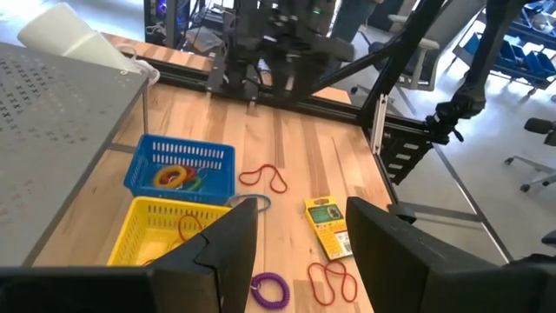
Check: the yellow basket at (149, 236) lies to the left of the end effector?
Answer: yes
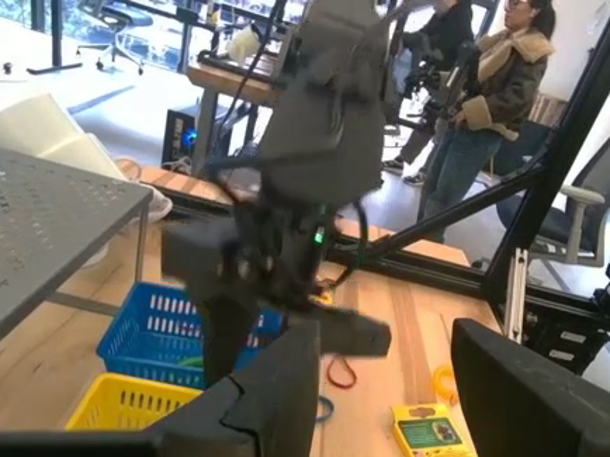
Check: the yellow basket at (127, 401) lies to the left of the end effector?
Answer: yes
